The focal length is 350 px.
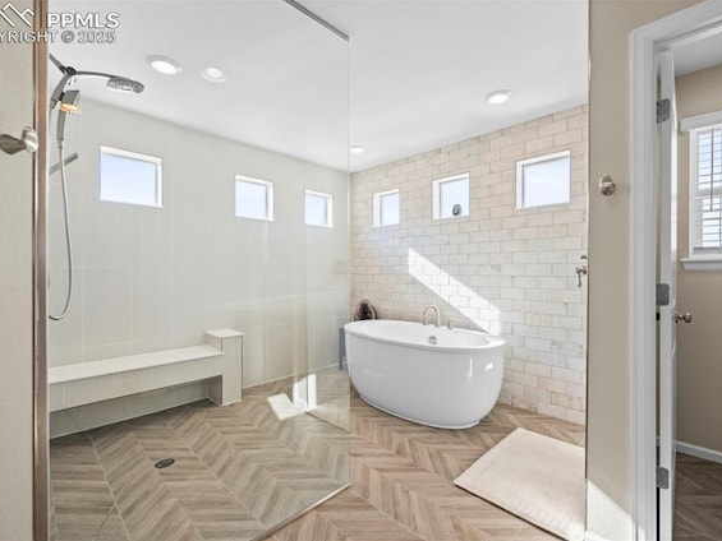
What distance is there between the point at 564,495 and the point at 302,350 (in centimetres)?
166

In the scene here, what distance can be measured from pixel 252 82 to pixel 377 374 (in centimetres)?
233

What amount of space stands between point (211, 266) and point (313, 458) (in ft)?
4.01

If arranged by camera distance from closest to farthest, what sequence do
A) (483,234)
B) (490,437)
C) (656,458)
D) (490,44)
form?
(656,458) → (490,44) → (490,437) → (483,234)

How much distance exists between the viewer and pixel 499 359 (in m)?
2.68

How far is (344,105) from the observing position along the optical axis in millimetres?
2130

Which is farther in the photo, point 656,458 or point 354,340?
point 354,340

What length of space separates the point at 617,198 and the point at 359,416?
97.7 inches

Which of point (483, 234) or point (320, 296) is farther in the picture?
point (483, 234)

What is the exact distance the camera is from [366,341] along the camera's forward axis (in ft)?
9.87

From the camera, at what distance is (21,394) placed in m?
0.98

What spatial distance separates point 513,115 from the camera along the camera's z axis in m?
2.98

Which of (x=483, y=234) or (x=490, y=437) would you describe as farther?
(x=483, y=234)

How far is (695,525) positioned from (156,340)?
269cm

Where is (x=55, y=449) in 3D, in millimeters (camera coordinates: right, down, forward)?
(-1014, 597, 1179)

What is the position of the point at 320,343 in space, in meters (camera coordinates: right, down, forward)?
(-0.26, 0.47, 2.25)

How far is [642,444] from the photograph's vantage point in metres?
1.37

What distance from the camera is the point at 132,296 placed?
4.92 ft

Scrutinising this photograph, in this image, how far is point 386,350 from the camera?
2.91 metres

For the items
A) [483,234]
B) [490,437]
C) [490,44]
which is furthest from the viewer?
[483,234]

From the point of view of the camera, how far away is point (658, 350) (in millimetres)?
1438

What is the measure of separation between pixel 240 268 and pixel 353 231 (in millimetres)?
2810

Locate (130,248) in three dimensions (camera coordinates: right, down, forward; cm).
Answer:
(-96, -9, 148)
